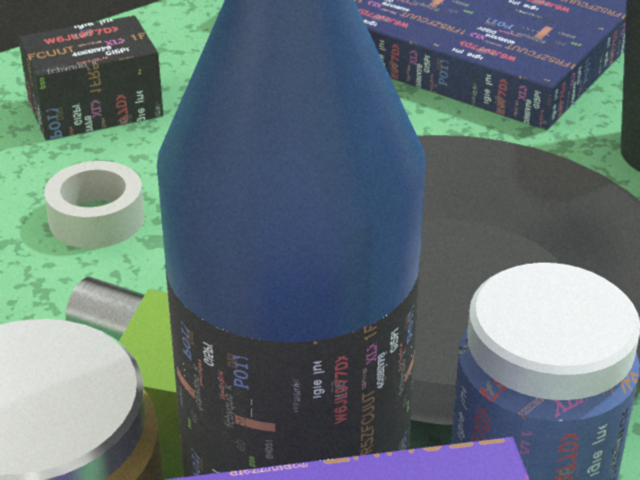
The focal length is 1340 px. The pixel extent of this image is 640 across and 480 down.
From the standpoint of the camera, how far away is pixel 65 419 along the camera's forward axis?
41.9cm

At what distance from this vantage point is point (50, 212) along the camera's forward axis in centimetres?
64.8

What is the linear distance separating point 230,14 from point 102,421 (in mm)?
144

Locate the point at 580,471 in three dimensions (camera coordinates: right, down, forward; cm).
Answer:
(8.6, 7.7, 44.5)

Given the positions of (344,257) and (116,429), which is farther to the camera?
(116,429)

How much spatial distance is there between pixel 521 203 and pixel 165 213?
321 millimetres

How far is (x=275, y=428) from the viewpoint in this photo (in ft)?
1.289

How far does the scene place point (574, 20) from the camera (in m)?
0.772

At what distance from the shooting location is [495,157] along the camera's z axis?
0.675 metres

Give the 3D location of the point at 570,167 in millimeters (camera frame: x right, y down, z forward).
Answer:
(124, -36, 662)

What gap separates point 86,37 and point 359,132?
0.412 m

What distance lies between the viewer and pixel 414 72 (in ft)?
2.501

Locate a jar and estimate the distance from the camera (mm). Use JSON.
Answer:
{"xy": [550, 370], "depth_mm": 420}

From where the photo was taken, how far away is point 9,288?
62.5 centimetres

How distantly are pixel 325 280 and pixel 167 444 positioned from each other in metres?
0.177

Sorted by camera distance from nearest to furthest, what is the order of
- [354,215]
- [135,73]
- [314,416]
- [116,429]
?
[354,215], [314,416], [116,429], [135,73]

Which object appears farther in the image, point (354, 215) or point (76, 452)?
point (76, 452)

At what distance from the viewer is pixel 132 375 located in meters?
0.435
